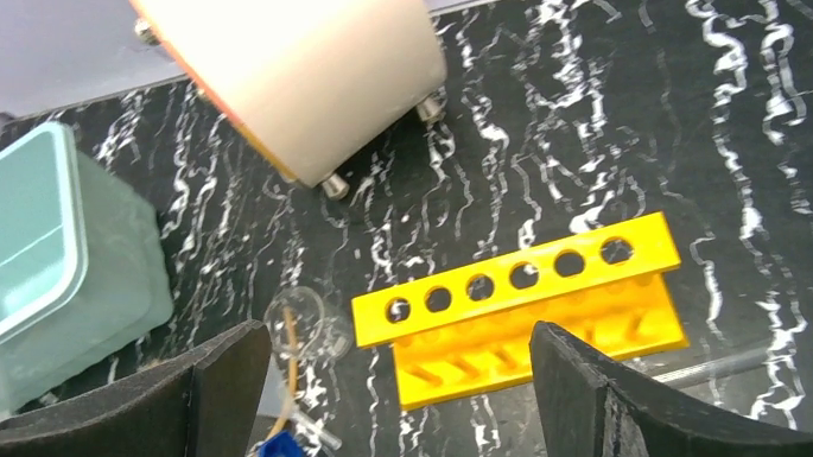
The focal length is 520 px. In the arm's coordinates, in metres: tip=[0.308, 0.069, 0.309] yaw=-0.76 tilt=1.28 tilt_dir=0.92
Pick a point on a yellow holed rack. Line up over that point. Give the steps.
Yellow holed rack: pixel (462, 355)
Spot straight below the gripper: (540, 424)
Offset right in the image ~ -0.057 m
Offset up in the image ~ 0.057 m
Image right, in the arm's axes = (cos(yaw), sin(yaw)) = (cos(-0.76), sin(-0.76)) = (0.725, -0.689)
Image up, in the arm's axes = (-sin(yaw), cos(yaw)) = (0.689, 0.725)
Move = offset right * image right + offset up * image up = -0.057 * (0.725, -0.689) + 0.057 * (0.689, 0.725) = (-0.002, 0.081) m
Target = tip + move = (0.308, 0.069) + (-0.002, 0.081) = (0.306, 0.150) m
Length of the move = sqrt((-0.002)**2 + 0.081**2) = 0.081 m
Lined up already (within 0.02 m)? 0.081 >= 0.02, so no
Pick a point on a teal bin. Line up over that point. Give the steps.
Teal bin: pixel (36, 316)
Spot straight below the gripper: (540, 424)
Offset right in the image ~ -0.390 m
Offset up in the image ~ 0.091 m
Image right, in the arm's axes = (cos(yaw), sin(yaw)) = (cos(-0.76), sin(-0.76)) = (0.725, -0.689)
Image up, in the arm's axes = (-sin(yaw), cos(yaw)) = (0.689, 0.725)
Move = offset right * image right + offset up * image up = -0.390 * (0.725, -0.689) + 0.091 * (0.689, 0.725) = (-0.220, 0.335) m
Target = tip + move = (0.308, 0.069) + (-0.220, 0.335) = (0.088, 0.404) m
Length of the move = sqrt((-0.220)**2 + 0.335**2) = 0.401 m
Lined up already (within 0.02 m)? 0.401 >= 0.02, so no
